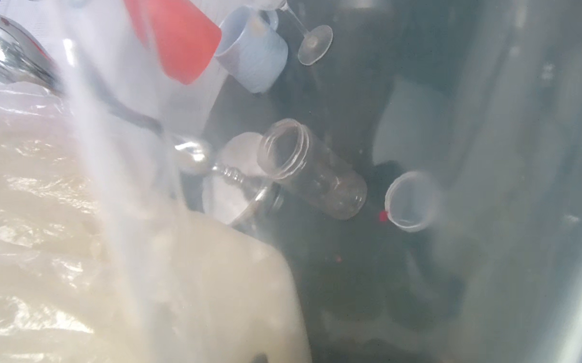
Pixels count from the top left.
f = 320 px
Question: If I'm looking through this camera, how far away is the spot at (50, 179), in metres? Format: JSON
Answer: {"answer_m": 0.175}

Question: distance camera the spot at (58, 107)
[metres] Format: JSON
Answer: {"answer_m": 0.221}

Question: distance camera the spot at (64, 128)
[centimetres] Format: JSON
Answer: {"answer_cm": 20.8}

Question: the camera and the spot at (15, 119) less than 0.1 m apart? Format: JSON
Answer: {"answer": false}

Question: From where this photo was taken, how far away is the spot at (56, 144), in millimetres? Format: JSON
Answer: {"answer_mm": 193}

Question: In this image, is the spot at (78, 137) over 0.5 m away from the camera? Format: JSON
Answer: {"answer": false}

